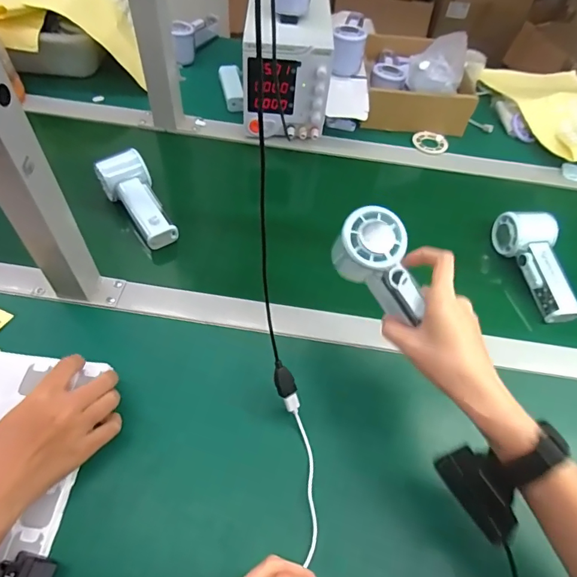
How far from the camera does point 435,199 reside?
0.878 m

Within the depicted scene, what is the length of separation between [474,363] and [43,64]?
815 millimetres

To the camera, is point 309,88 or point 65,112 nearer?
point 309,88

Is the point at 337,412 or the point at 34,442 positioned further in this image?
the point at 337,412

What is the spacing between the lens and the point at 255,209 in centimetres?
82.2

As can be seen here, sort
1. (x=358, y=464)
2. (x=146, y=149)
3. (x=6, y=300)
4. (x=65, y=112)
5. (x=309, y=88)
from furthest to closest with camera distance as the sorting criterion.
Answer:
(x=146, y=149) > (x=65, y=112) > (x=309, y=88) > (x=358, y=464) > (x=6, y=300)

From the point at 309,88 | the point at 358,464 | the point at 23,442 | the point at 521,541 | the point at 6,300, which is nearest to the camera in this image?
the point at 23,442

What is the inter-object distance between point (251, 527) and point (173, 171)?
0.632 m

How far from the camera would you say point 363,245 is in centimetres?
38.1

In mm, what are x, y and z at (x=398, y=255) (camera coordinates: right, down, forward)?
(98, -29, 384)

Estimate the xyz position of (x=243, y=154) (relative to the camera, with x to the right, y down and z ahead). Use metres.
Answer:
(-0.077, -0.233, 0.754)

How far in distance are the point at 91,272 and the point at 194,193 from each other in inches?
15.38

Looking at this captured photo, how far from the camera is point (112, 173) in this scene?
0.579m

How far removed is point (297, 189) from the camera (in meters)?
0.780

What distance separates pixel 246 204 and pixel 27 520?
59.5 cm

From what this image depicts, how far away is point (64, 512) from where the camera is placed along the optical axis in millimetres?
379

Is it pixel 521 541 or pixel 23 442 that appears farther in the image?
pixel 521 541

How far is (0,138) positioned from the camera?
33.0 centimetres

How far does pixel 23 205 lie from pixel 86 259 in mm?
101

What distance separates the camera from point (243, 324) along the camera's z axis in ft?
1.630

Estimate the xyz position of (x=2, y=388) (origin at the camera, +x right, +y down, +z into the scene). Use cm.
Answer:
(-28.3, 9.9, 43.1)

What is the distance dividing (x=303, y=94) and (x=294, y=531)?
0.570m

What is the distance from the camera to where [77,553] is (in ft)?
1.203
